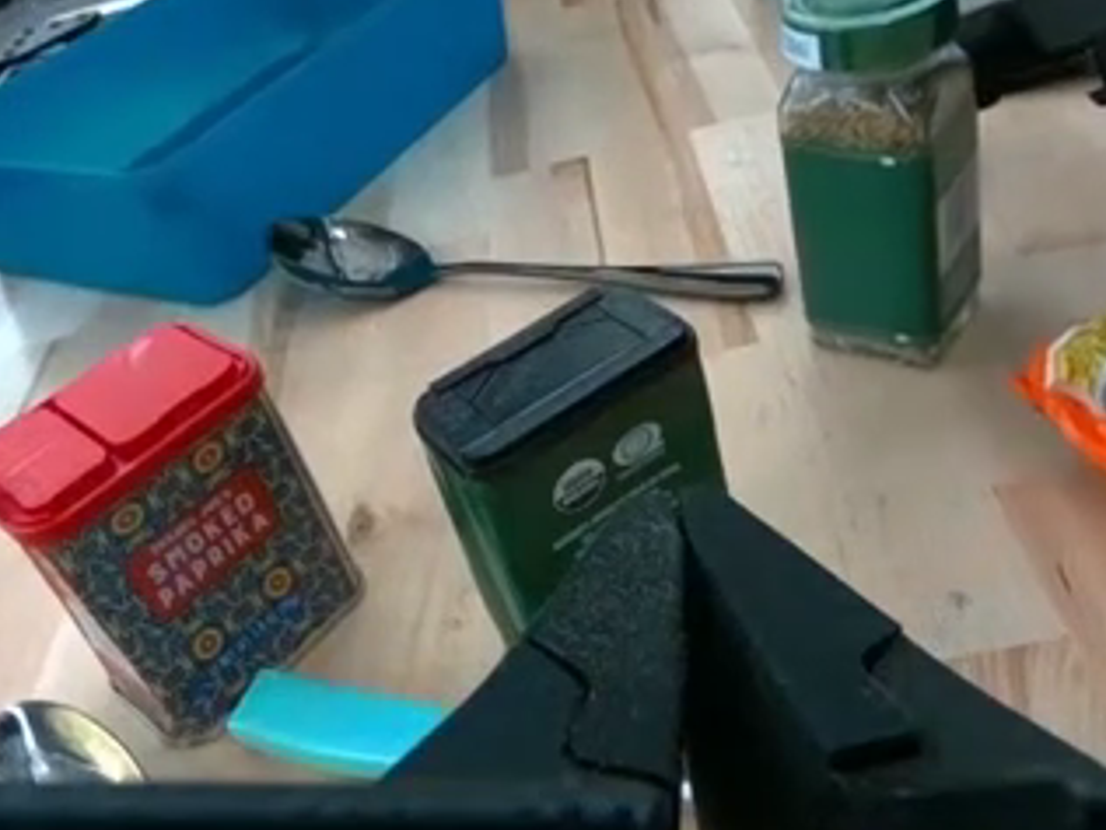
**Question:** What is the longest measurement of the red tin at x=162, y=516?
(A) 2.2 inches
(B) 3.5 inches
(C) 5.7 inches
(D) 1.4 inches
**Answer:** (B) 3.5 inches

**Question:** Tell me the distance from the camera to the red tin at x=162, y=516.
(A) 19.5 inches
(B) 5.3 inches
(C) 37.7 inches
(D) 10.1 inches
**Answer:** (D) 10.1 inches

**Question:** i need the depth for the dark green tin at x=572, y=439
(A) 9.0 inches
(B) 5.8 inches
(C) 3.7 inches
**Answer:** (A) 9.0 inches

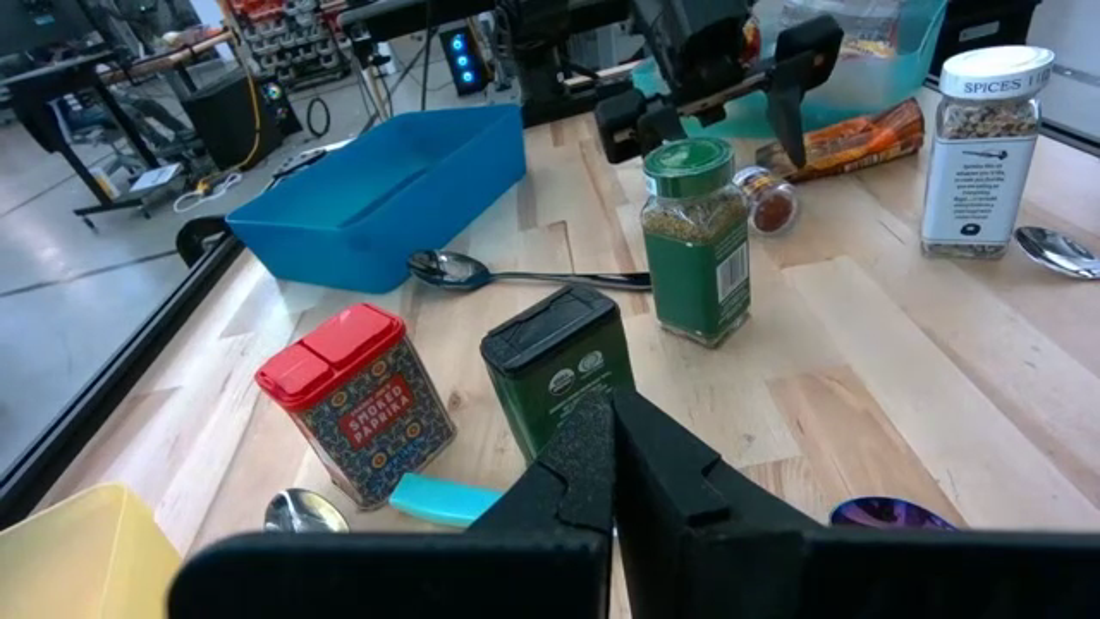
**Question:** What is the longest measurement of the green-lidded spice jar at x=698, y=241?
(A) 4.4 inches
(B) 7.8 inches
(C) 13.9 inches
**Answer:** (A) 4.4 inches

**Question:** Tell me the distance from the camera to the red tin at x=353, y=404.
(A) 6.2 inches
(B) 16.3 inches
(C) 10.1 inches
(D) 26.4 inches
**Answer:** (C) 10.1 inches

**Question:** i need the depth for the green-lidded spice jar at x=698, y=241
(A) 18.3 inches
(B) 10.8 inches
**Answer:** (B) 10.8 inches

